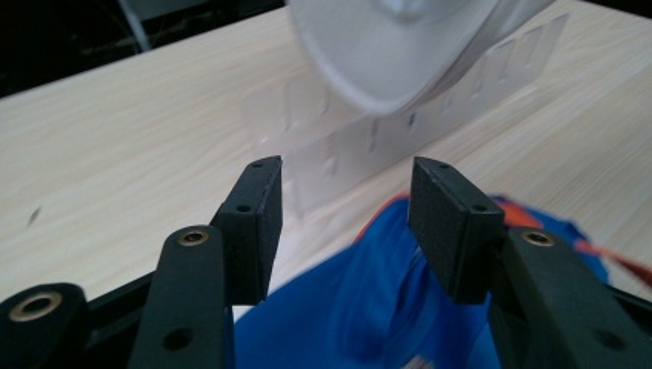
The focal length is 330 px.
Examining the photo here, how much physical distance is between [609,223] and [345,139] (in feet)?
0.648

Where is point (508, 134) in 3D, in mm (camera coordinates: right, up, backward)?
(164, 45, -299)

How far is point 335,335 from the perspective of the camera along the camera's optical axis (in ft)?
0.564

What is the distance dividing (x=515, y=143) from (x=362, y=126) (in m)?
0.160

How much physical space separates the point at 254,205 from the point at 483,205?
56 millimetres

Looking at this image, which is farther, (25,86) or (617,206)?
(25,86)

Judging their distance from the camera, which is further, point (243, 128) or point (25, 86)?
point (25, 86)

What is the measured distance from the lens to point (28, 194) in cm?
27.9

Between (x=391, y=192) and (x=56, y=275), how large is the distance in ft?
0.808

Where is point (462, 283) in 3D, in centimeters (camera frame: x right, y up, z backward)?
(3.4, -2.5, -8.4)

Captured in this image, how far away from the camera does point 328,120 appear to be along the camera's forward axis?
0.288 meters

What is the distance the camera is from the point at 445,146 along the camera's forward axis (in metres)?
0.292

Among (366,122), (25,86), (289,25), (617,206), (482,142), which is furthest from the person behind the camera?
(25,86)

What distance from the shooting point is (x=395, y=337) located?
17.8 centimetres

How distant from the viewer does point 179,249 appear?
7.0 cm

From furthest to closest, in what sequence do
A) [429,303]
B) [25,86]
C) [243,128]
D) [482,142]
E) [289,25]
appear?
[25,86], [289,25], [243,128], [482,142], [429,303]

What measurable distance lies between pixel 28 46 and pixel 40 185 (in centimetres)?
157.7

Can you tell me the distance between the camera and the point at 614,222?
235mm

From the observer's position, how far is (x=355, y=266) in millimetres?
176

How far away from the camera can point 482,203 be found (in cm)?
8.2

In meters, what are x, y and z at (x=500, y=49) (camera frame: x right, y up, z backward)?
(0.141, 0.109, -0.268)

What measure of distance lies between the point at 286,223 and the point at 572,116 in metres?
0.285

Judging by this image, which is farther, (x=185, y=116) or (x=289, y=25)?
(x=289, y=25)
